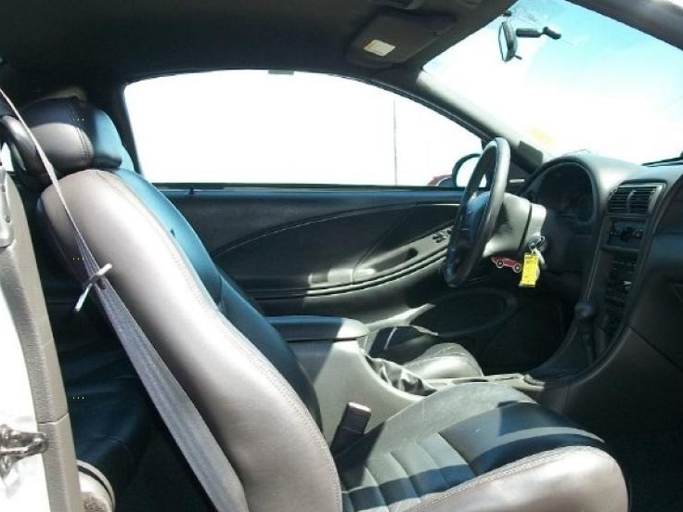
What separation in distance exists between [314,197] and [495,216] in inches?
38.2

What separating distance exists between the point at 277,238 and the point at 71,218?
1692 mm

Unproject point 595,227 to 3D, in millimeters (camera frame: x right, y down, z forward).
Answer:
(820, -91, 2144)

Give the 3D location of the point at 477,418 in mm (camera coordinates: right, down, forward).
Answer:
(310, 371, 1497)

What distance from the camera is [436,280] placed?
270cm

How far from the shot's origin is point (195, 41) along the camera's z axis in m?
2.45

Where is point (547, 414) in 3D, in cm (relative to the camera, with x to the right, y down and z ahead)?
(46, 35, 146)

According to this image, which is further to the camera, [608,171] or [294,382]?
[608,171]

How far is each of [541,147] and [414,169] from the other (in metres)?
0.53

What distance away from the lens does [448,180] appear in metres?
2.90

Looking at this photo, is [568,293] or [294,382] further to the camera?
[568,293]

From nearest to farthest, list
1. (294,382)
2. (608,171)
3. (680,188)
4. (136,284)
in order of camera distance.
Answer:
(136,284)
(294,382)
(680,188)
(608,171)

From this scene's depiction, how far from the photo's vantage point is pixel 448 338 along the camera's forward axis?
8.16ft

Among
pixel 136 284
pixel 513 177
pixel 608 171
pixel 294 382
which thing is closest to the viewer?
pixel 136 284

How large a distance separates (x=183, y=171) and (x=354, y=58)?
82 cm

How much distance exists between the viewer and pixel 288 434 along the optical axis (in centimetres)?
103

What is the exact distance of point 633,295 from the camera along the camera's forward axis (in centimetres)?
188

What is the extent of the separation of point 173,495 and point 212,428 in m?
0.86

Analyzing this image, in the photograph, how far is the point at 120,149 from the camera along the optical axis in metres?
1.34

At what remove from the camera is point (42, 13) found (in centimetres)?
200

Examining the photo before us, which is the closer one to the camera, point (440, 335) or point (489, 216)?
point (489, 216)

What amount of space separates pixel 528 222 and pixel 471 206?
201 mm

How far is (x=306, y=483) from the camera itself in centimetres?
104
